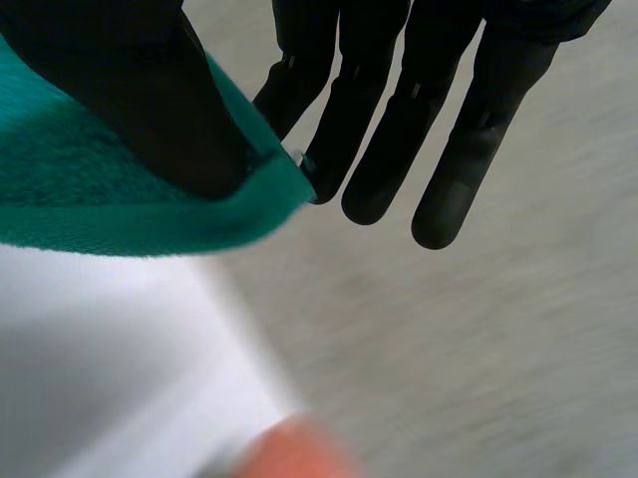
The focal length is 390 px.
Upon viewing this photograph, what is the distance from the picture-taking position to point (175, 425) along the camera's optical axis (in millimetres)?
363

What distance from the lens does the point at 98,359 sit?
1.056 feet

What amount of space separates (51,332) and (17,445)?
8.3cm

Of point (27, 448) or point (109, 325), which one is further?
point (109, 325)

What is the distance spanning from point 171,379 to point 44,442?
5.67 inches

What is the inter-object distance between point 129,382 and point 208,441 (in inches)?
4.25

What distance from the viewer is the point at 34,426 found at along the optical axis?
0.823 feet

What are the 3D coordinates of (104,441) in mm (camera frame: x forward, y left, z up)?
(288, 157, -153)

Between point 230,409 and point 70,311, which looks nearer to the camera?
point 70,311

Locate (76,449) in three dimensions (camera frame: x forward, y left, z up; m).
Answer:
(0.266, 0.164, -0.147)

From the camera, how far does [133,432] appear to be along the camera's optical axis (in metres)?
0.315

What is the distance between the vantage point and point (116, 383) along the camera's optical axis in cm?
32.7

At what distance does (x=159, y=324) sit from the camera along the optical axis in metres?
0.413

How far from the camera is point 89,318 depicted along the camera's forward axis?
33.4 cm

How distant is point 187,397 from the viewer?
39.9cm

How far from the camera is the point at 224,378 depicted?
47.6cm

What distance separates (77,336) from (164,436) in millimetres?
117

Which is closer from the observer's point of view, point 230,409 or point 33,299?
point 33,299

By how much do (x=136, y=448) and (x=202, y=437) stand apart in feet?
0.286

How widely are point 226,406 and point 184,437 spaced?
3.53 inches

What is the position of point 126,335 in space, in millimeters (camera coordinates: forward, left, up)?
(363, 176, -93)
